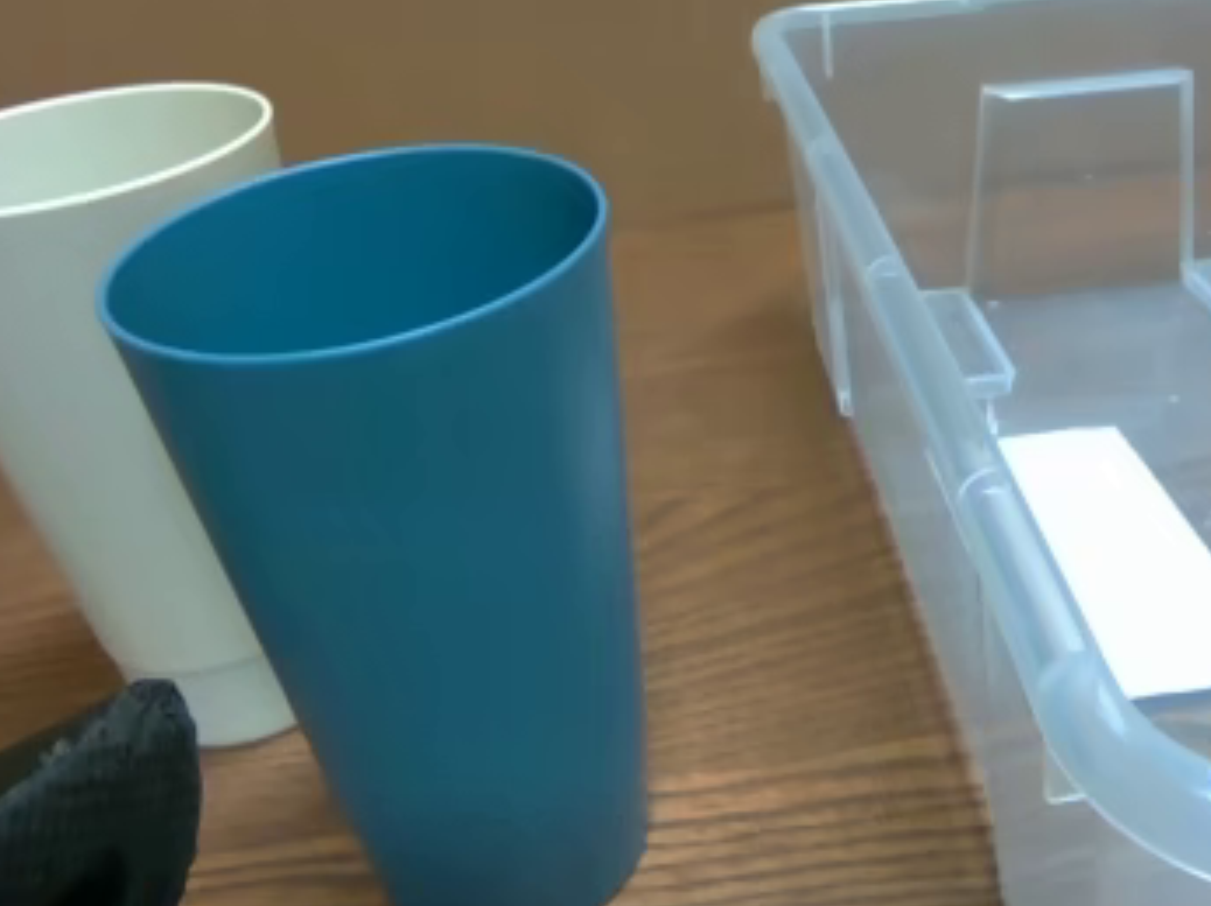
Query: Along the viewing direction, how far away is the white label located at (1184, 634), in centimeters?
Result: 33 cm.
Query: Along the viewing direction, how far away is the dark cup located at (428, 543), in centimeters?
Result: 19 cm.
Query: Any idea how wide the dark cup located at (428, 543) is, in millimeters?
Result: 72 mm.
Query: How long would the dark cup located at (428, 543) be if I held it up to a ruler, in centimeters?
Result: 18 cm.
